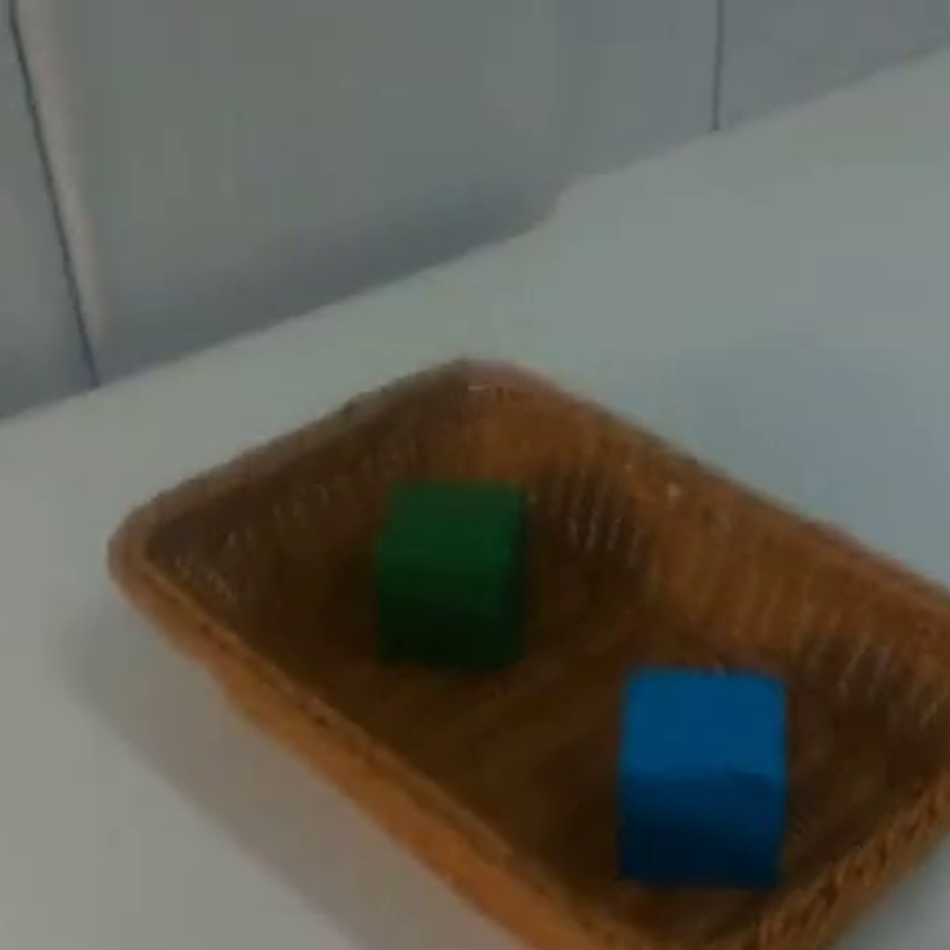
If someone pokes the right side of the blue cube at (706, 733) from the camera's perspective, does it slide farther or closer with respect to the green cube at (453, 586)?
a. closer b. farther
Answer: a
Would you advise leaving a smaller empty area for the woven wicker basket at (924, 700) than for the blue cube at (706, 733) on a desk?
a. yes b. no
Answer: b
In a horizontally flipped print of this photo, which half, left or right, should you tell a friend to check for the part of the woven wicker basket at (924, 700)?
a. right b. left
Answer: b
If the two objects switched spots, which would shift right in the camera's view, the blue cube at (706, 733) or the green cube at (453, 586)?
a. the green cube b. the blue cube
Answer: a
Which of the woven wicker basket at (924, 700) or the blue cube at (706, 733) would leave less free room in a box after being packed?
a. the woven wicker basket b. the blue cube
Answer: a
